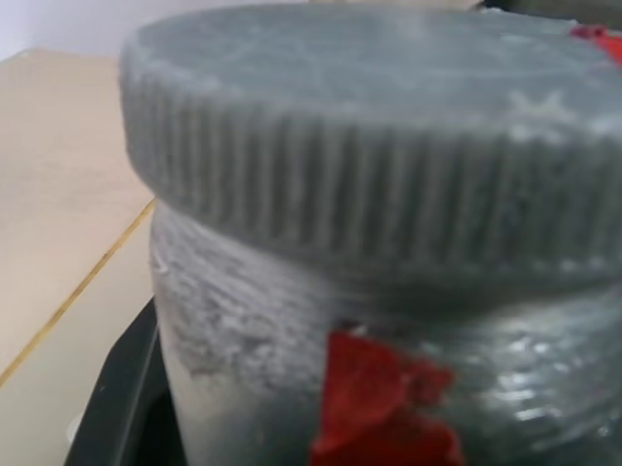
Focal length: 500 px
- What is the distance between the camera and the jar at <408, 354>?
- Approx. 5.7cm.
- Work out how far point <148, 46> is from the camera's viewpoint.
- Approx. 6.3cm.
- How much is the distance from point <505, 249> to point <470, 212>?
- Approx. 0.5cm.
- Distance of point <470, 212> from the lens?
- Approx. 5.1cm.
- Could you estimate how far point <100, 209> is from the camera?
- Approx. 35.4cm.
